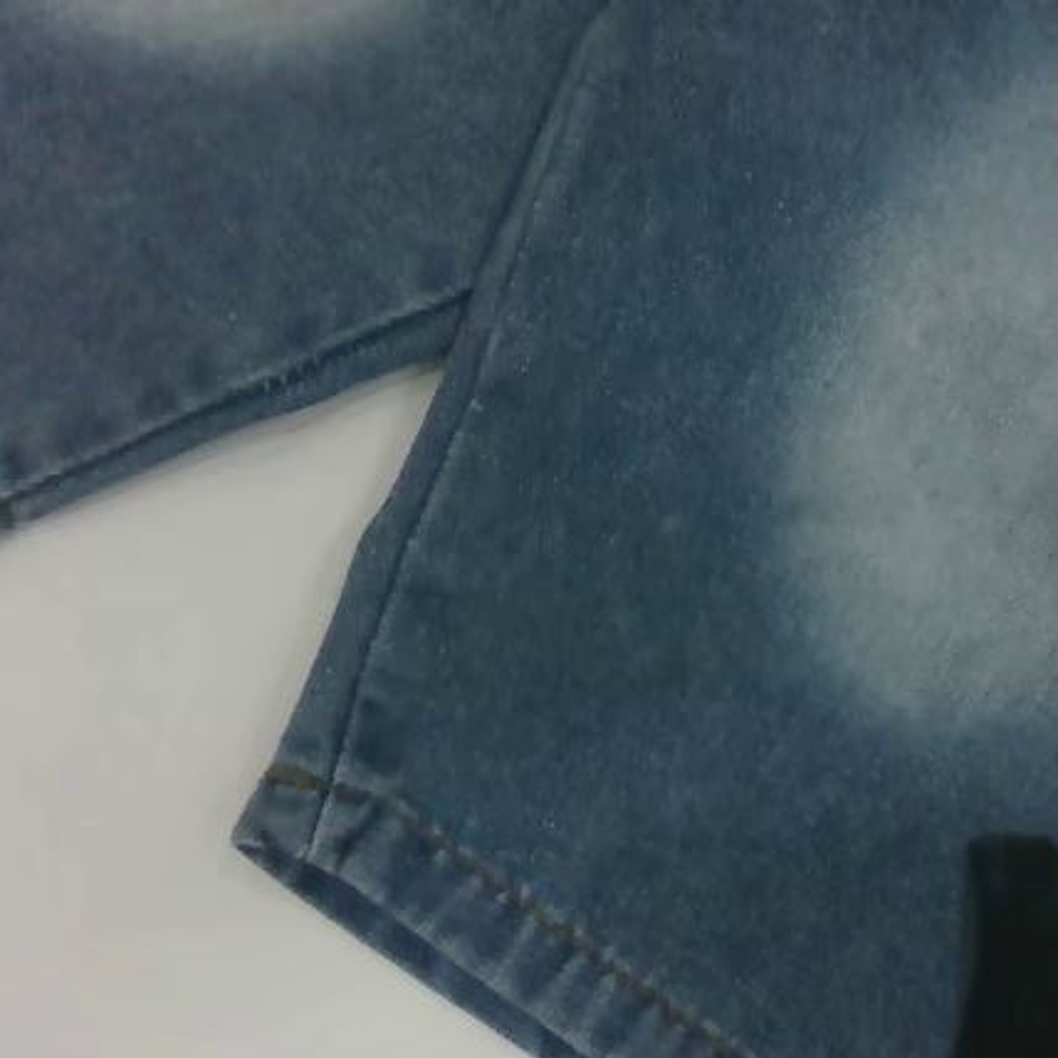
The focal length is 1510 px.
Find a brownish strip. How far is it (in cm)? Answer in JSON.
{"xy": [488, 876], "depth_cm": 29.7}
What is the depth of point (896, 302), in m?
0.302
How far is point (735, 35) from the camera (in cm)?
30.9
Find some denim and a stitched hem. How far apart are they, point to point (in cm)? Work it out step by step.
Denim: pixel (975, 421), depth ≈ 29.9 cm
Stitched hem: pixel (362, 854), depth ≈ 29.5 cm
Difference across the image ≈ 14.7 cm
Depth difference = 29.9 - 29.5 = 0.4 cm
Distance = √(difference across the image² + depth difference²) = √(14.7² + 0.4²) = 14.7 cm
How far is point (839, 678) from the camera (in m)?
0.297
